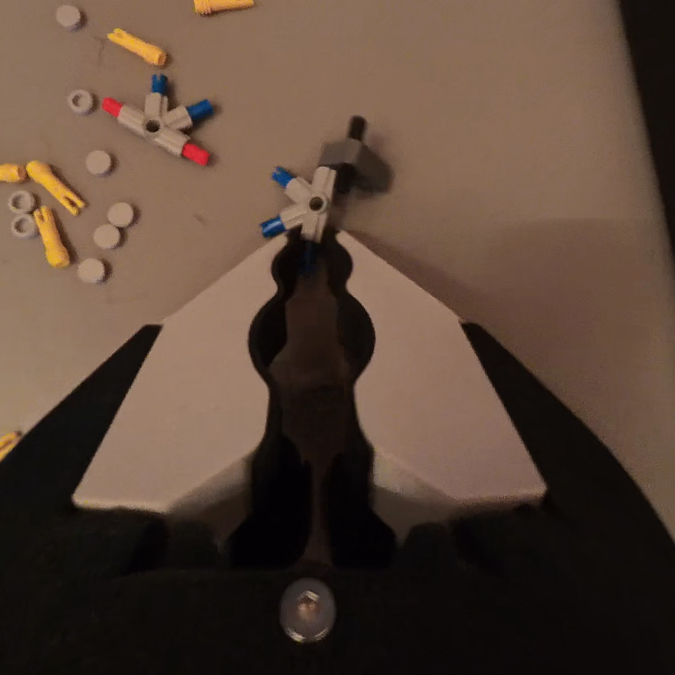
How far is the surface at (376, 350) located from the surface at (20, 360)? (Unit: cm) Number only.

11.5

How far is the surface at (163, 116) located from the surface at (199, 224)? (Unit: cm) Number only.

3.7

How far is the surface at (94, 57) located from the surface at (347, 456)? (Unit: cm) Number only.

15.7

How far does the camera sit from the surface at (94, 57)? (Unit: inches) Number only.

5.9

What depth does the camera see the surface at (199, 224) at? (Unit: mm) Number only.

150

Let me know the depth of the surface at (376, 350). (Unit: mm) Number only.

91

